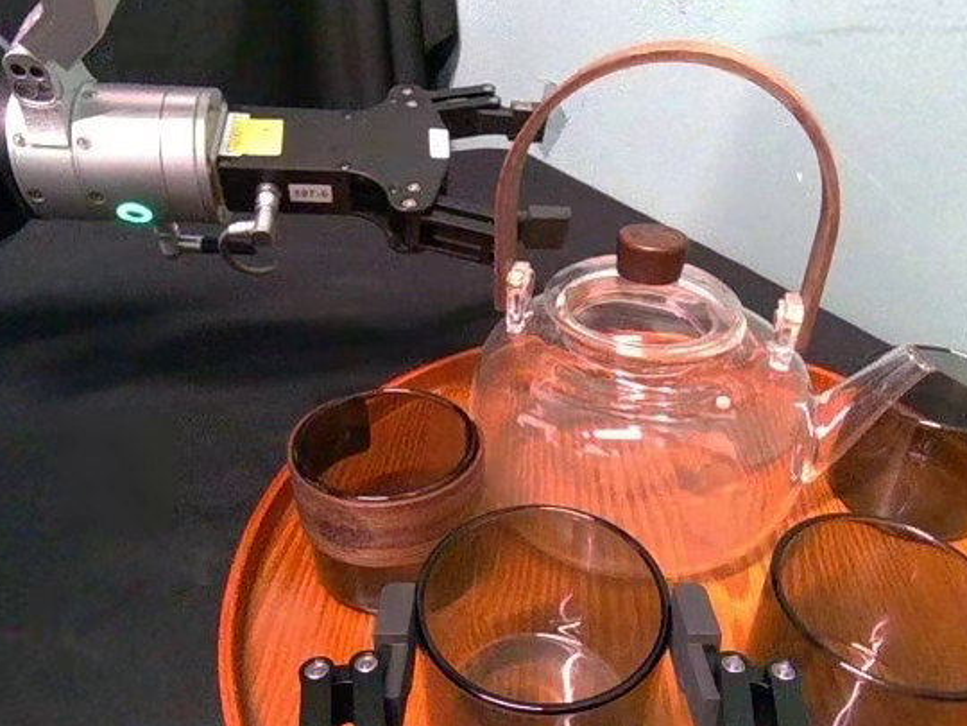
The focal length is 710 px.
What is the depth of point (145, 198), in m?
0.30
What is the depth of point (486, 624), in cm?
20.5
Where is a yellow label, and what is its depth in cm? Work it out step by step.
Pixel: (253, 137)
Endpoints: (226, 133), (283, 140)
Apparent size = √((283 − 226)² + (140 − 133)²) = 57 px
True size ≈ 2.5 cm
Distance from the camera = focal length × true size ÷ apparent size = 710 × 2.5 ÷ 57 = 31.1 cm
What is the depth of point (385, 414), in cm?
29.7
